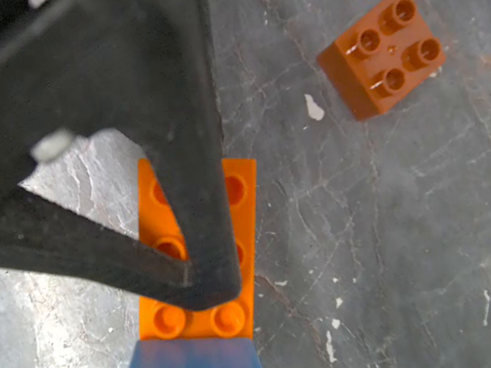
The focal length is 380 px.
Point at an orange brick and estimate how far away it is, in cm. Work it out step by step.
Pixel: (385, 54)
Opposite edges: (355, 24), (410, 90)
Size in pixels = √((410 − 355)² + (90 − 24)²) = 86 px
True size ≈ 3.1 cm
Depth = focal length × true size ÷ size in pixels = 380 × 3.1 ÷ 86 = 13.7 cm
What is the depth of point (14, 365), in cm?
16.1
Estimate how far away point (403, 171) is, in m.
0.165
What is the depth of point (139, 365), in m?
0.088
